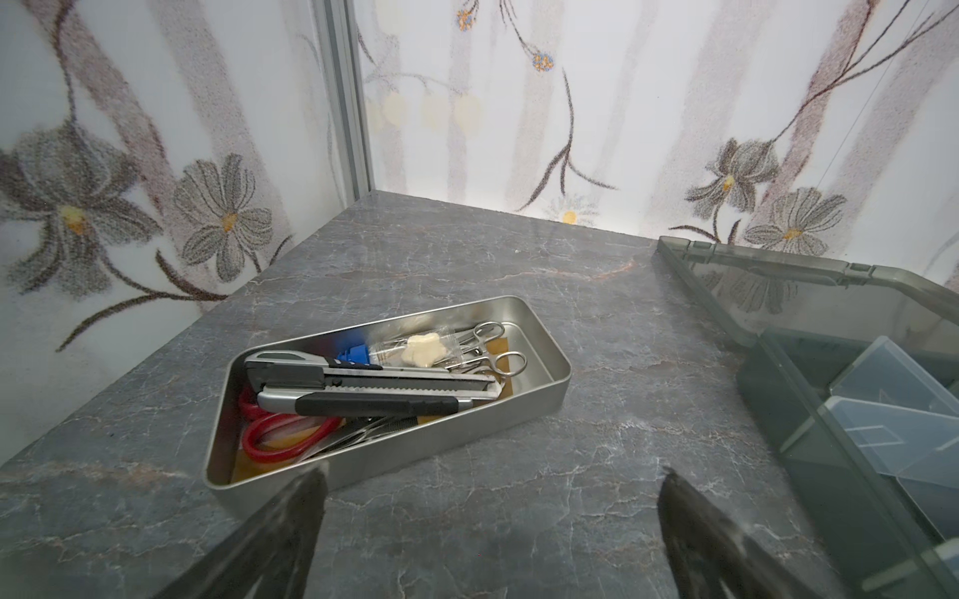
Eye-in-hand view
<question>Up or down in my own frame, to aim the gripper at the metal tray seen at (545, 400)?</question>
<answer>In the gripper's own frame, pointing straight at the metal tray seen at (545, 400) requires the gripper to move down.</answer>
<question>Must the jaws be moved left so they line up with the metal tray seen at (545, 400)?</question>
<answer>No.</answer>
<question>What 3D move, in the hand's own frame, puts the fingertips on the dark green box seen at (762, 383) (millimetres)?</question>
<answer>The TCP reaches the dark green box seen at (762, 383) after a tool-frame translation of 188 mm right, 64 mm down and 115 mm forward.</answer>
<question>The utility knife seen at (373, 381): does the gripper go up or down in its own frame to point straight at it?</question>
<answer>In the gripper frame, pointing straight at the utility knife seen at (373, 381) requires the gripper to move down.</answer>
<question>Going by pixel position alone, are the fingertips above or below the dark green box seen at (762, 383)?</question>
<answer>The fingertips appear below the dark green box seen at (762, 383) in the camera image.</answer>
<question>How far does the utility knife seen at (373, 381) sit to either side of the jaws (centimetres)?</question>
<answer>For the fingers to line up with the utility knife seen at (373, 381), the hand should shift 7.0 cm left.</answer>
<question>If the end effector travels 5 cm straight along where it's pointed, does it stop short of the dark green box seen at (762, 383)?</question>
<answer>Yes.</answer>
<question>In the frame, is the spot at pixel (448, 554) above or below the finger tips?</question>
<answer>In the frame, the spot at pixel (448, 554) is below the finger tips.</answer>
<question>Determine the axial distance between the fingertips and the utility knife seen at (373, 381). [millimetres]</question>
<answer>The remaining forward travel before the fingers are even with the utility knife seen at (373, 381) is 102 mm.</answer>
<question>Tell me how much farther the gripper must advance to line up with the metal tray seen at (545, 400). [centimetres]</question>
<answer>To be level with the metal tray seen at (545, 400), the gripper must still advance 10.0 cm.</answer>
